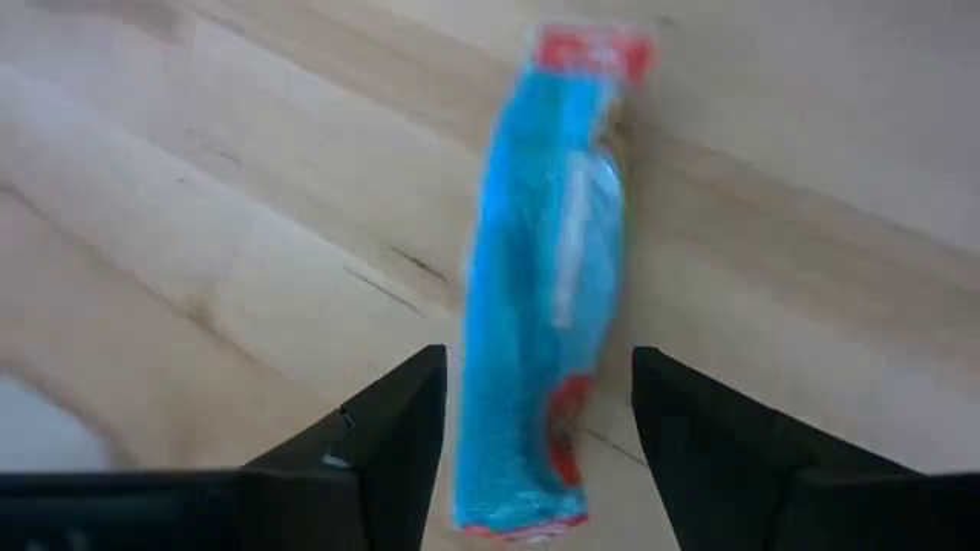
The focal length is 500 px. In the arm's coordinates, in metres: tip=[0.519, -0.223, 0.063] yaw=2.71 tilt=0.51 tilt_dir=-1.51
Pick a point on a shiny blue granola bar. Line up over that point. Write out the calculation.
Shiny blue granola bar: at (544, 291)
Spot straight below the gripper: (545, 364)
Offset right in the image ~ 0.000 m
Offset up in the image ~ 0.017 m
Image right, in the arm's axes = (cos(yaw), sin(yaw)) = (cos(2.71), sin(2.71)) = (-0.908, 0.418)
Image up, in the arm's axes = (-sin(yaw), cos(yaw)) = (-0.418, -0.908)
Move = offset right * image right + offset up * image up = 0.000 * (-0.908, 0.418) + 0.017 * (-0.418, -0.908) = (-0.007, -0.015) m
Target = tip + move = (0.519, -0.223) + (-0.007, -0.015) = (0.512, -0.238) m
Distance to move = sqrt((-0.007)**2 + (-0.015)**2) = 0.017 m
Lined up already (within 0.02 m)? 0.017 < 0.02, so yes
